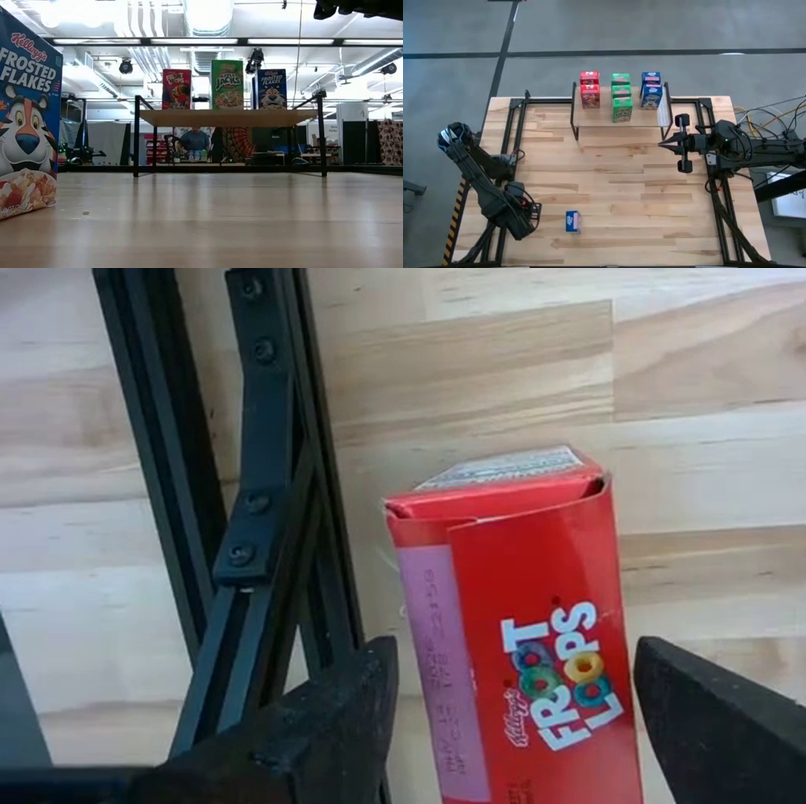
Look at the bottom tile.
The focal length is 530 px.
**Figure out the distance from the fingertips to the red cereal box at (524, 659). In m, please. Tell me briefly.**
0.010 m from the fingertips.

